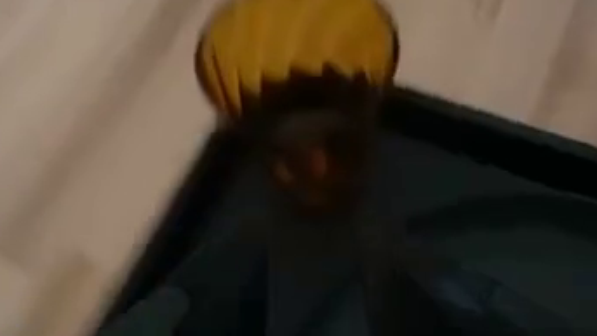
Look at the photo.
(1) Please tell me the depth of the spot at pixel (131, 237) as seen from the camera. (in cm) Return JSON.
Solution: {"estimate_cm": 33.8}
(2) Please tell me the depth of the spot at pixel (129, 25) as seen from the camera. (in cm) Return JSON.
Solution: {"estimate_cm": 41.4}
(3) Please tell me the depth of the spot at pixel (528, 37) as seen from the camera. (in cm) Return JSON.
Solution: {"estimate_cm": 37.9}
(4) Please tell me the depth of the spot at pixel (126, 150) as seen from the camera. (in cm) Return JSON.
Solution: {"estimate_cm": 36.6}
